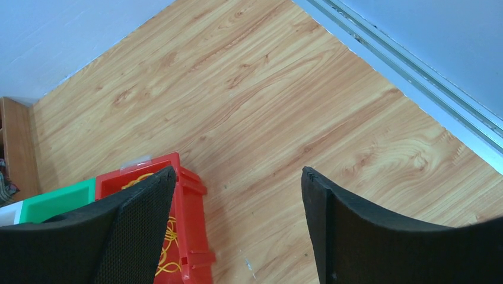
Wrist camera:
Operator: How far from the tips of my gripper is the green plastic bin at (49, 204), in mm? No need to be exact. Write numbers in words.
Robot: Three hundred forty-seven millimetres
